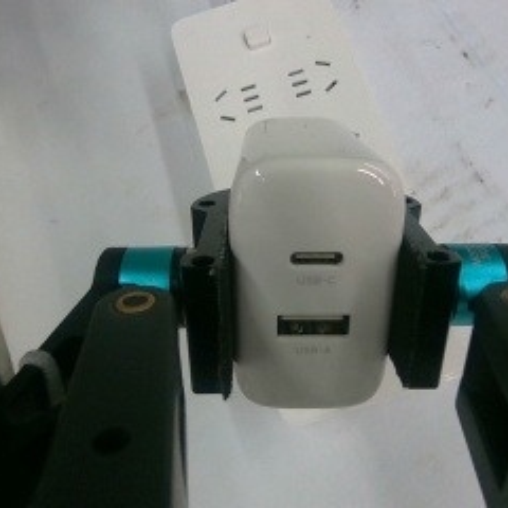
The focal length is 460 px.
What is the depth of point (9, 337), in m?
0.24
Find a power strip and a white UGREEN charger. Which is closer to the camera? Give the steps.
Power strip: at (265, 56), depth ≈ 23.5 cm
White UGREEN charger: at (316, 223), depth ≈ 8.7 cm
Compare the depths: 8.7 < 23.5
Closer to the camera: white UGREEN charger
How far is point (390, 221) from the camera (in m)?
0.09
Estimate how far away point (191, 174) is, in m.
0.26
